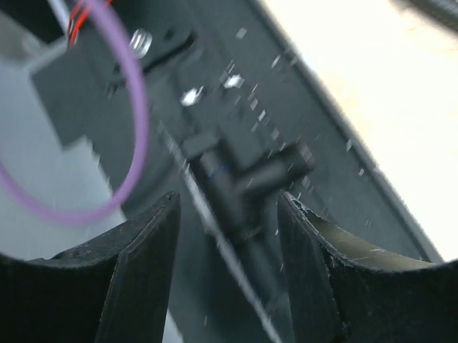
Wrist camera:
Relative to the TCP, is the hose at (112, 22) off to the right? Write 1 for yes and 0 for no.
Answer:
0
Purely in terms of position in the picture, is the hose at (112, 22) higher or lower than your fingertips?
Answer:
Higher.
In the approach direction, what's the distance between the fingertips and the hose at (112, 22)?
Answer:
0.122 metres.
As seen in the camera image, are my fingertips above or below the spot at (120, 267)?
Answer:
Above.
